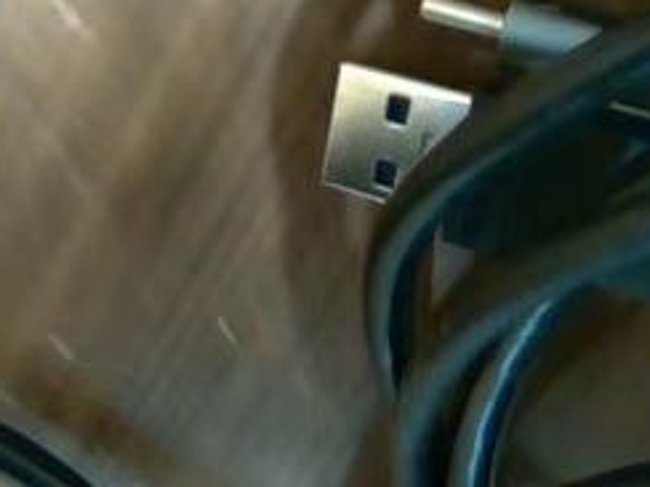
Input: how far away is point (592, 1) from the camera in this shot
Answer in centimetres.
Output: 7.7 cm
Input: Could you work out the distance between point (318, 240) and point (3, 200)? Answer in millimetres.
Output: 32 mm
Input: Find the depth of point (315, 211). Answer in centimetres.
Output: 8.7 cm
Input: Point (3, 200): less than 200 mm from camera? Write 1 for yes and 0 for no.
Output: 1
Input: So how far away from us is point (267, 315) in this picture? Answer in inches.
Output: 3.6 in
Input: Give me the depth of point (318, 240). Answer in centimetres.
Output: 8.8 cm
